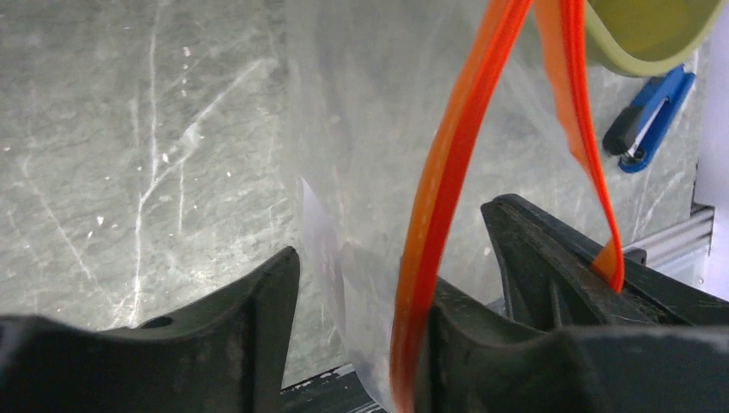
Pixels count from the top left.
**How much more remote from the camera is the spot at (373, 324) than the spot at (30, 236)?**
138 millimeters

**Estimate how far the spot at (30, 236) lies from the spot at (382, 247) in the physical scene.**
289 millimeters

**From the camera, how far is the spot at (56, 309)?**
282 millimeters

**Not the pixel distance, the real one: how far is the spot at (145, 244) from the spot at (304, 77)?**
190 millimeters

